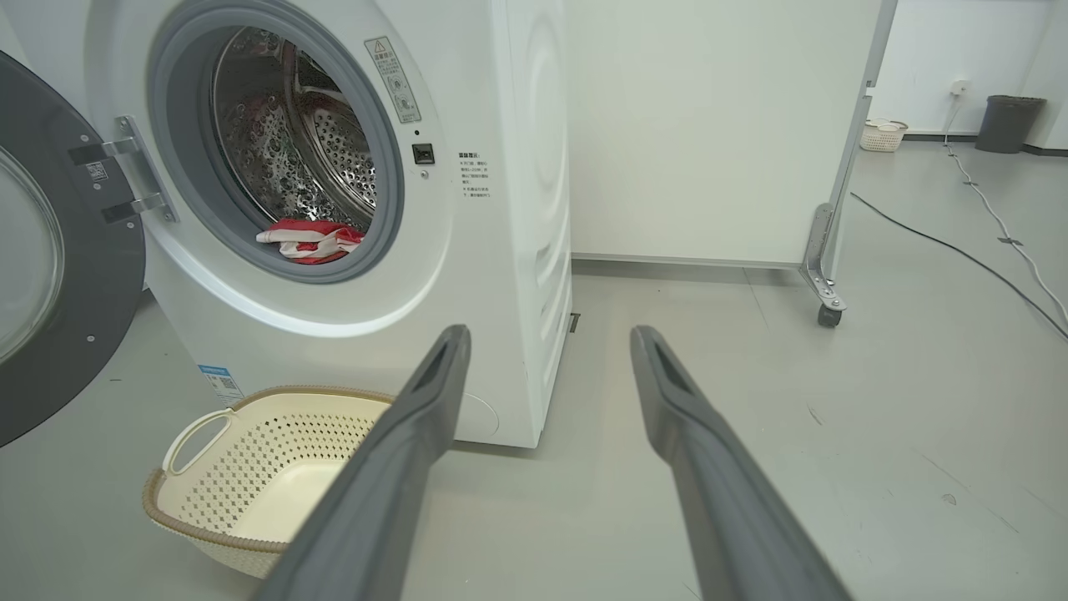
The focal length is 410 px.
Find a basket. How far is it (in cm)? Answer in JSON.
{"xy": [235, 499], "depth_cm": 60.6}
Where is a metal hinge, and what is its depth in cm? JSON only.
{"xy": [128, 147], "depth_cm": 50.7}
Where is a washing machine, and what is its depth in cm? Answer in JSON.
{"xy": [228, 115], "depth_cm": 55.2}
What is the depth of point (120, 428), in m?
0.804
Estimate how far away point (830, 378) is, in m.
0.783
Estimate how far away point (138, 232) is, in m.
0.527
